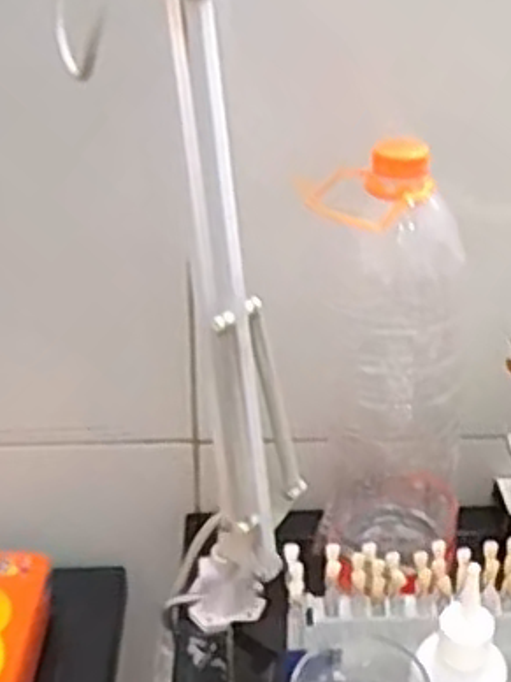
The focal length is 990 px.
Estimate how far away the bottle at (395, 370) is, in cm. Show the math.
Edges: (383, 139), (403, 554)
Actual size ~ 26.5 cm
Apparent size = sqrt((403 - 383)**2 + (554 - 139)**2) = 415 px
Depth = focal length * actual size / apparent size = 990 * 26.5 / 415 = 63.2 cm
